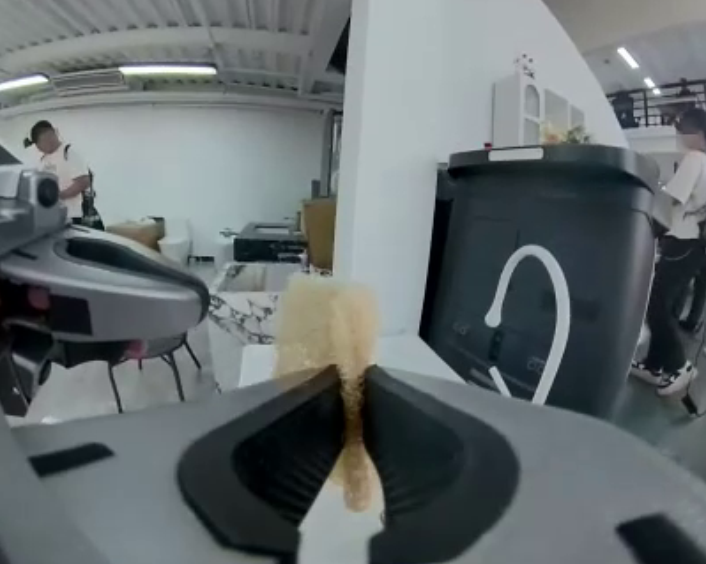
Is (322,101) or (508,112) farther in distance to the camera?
(322,101)

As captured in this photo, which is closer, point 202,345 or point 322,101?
point 202,345

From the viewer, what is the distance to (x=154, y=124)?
315.4 centimetres

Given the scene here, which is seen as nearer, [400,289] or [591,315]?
[591,315]

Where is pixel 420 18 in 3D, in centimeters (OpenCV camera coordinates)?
(19.8, -74.6, 52.4)

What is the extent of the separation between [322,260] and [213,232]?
2989 mm

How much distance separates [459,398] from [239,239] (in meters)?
1.903

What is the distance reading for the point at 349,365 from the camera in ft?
0.368

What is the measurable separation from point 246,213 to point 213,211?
0.550 metres

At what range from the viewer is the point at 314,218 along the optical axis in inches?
70.93

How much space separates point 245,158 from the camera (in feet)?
12.253

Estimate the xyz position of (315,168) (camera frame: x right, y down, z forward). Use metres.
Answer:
(-0.622, -1.853, 4.081)

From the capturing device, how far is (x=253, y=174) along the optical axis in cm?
385.4

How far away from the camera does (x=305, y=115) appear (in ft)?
12.313

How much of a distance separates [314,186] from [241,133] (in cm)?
150.0

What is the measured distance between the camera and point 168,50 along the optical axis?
6.634 feet

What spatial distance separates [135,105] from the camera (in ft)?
9.623

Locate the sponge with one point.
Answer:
[324, 322]
